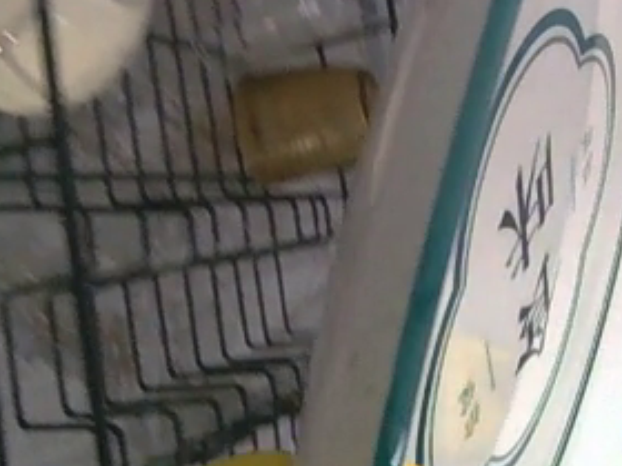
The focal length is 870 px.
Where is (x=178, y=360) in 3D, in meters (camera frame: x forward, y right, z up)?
(0.494, -0.074, -0.071)

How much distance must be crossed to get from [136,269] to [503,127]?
37.3 centimetres

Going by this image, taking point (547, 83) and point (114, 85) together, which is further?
point (114, 85)

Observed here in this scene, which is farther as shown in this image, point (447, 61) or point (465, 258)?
point (465, 258)

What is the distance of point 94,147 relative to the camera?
1.494ft

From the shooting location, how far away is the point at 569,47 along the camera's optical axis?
0.138 m

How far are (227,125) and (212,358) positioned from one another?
5.57 inches

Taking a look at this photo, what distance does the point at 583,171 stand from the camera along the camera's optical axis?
6.39 inches

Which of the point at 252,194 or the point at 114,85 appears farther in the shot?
the point at 252,194

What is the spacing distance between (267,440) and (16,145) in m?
0.260

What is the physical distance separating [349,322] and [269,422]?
515 millimetres

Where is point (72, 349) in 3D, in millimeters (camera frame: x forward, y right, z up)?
(421, -115, -56)

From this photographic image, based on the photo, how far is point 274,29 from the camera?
1.629ft

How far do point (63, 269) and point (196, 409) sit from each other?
127 mm

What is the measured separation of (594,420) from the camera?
0.200 meters

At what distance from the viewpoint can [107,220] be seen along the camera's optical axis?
0.457 m

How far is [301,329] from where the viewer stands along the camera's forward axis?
621 millimetres

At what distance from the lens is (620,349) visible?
20.4 cm

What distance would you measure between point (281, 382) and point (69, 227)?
336 millimetres

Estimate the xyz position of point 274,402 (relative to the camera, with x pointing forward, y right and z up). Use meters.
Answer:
(0.562, -0.024, -0.107)

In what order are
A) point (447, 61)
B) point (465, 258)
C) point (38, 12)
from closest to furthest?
point (447, 61) < point (465, 258) < point (38, 12)

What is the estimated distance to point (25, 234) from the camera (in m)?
0.405

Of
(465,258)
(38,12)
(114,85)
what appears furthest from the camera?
(114,85)
